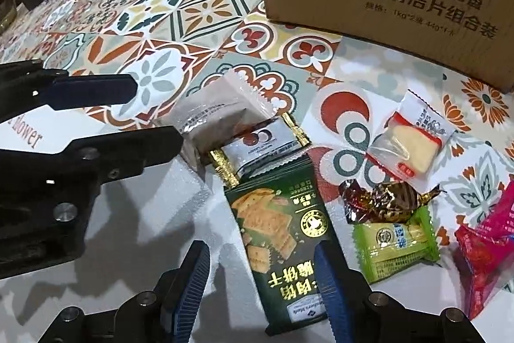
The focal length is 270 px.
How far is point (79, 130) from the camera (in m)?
0.20
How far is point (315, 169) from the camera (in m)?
0.16
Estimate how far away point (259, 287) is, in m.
0.13
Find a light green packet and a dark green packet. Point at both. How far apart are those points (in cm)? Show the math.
Light green packet: at (386, 247), depth: about 12.6 cm
Dark green packet: at (278, 209), depth: about 14.2 cm
Difference in the image plane: about 5.8 cm
Depth difference = 14.2 - 12.6 = 1.6 cm
Straight-line distance = sqrt(difference in the image plane^2 + depth difference^2) = sqrt(5.8^2 + 1.6^2) = 6.0 cm
